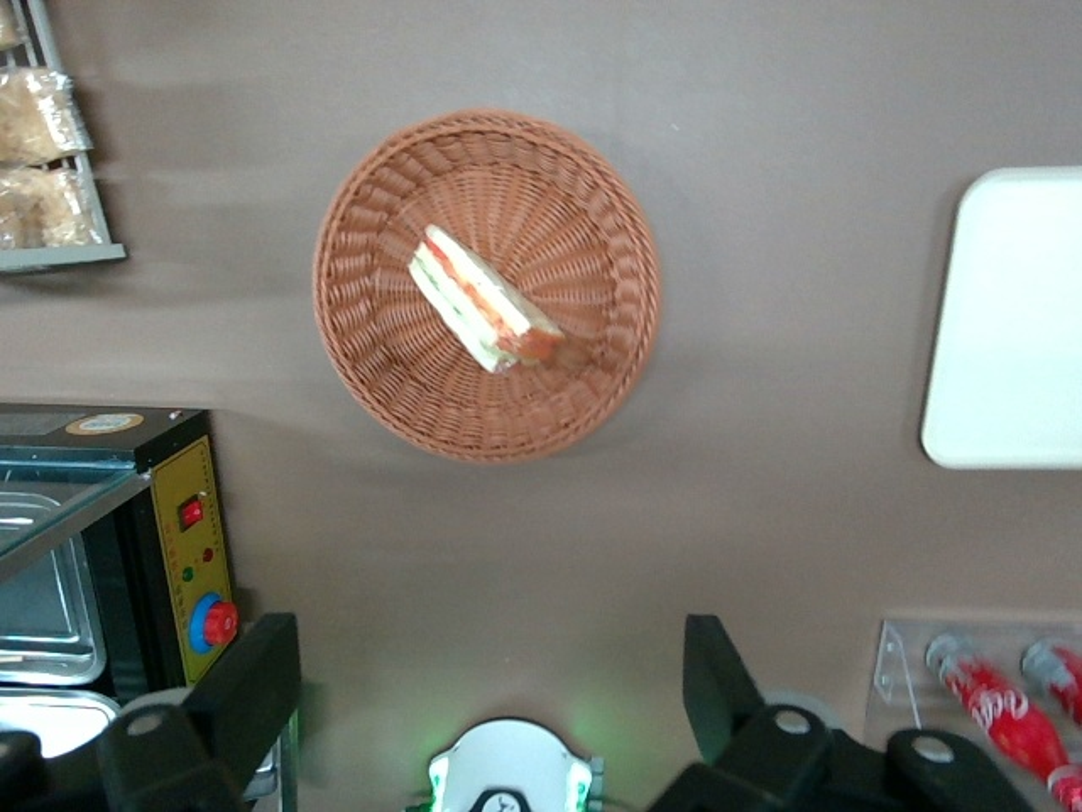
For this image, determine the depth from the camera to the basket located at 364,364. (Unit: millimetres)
594
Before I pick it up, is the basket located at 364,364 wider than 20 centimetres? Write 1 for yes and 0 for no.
1
